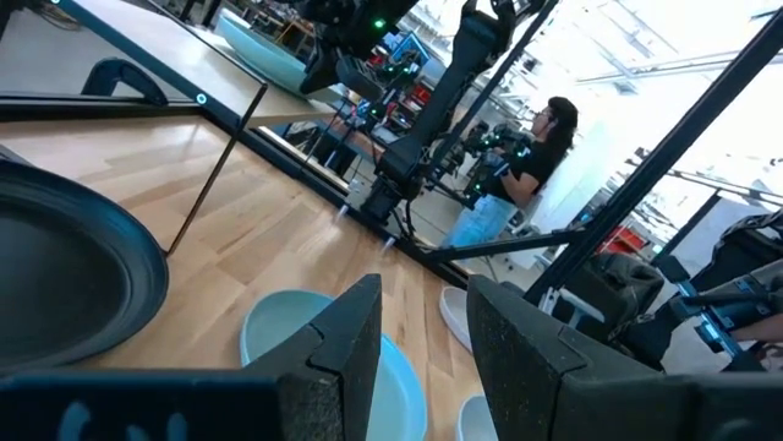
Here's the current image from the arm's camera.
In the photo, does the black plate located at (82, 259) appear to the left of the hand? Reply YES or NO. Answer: YES.
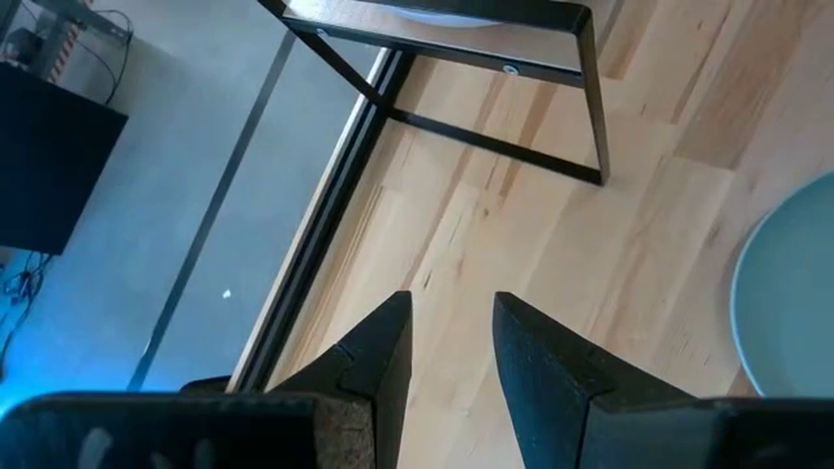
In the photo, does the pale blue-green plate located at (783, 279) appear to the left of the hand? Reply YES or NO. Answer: NO.
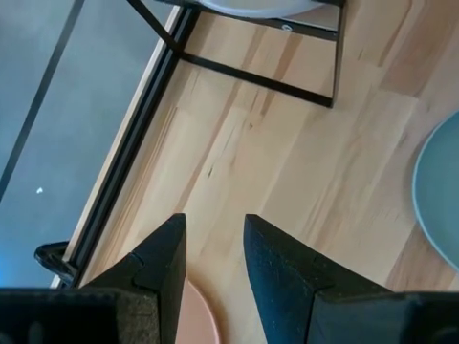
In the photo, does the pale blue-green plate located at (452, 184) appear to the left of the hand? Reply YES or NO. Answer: NO.
